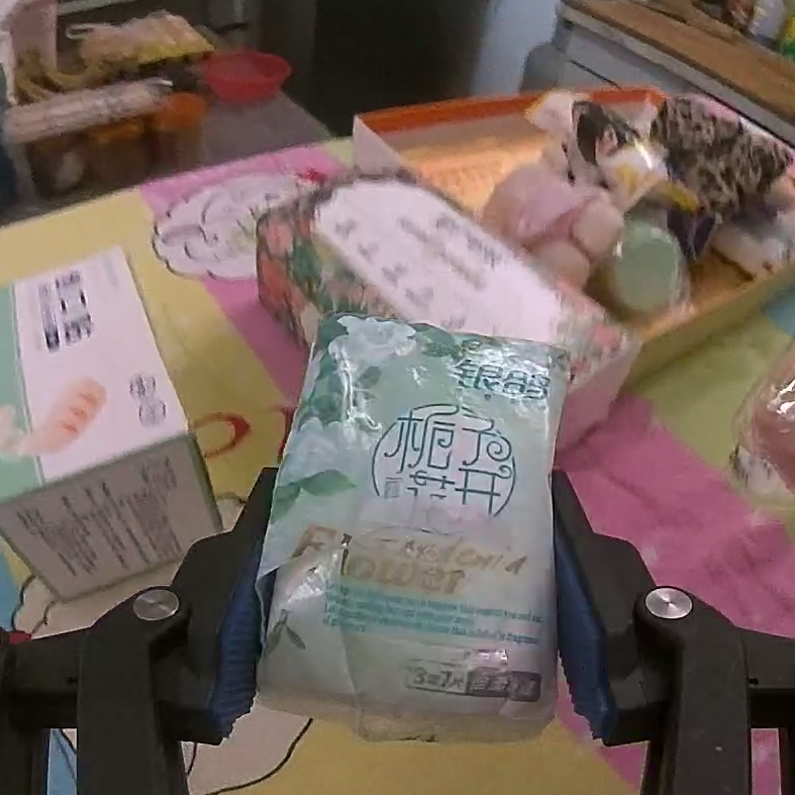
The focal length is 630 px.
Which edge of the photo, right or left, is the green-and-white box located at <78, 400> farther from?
right
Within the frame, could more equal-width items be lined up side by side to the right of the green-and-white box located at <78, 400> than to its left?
yes
